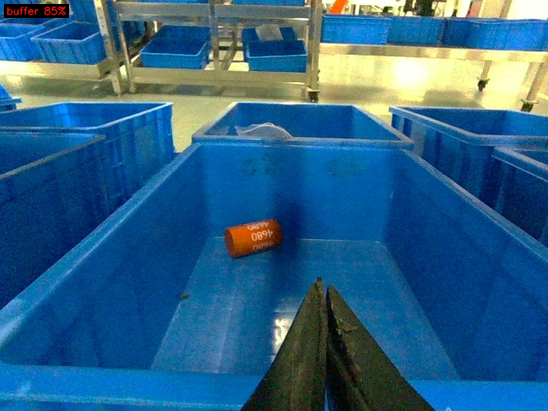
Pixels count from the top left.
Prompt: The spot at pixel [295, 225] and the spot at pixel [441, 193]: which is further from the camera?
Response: the spot at pixel [295, 225]

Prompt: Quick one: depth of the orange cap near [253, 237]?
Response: ~513 millimetres

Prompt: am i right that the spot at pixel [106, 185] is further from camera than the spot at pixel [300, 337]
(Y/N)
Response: Y

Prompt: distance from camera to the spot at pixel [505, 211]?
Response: ~509 millimetres

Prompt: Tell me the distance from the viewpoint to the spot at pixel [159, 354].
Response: ~353 millimetres

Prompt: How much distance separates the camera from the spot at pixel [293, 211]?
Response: ~550 millimetres

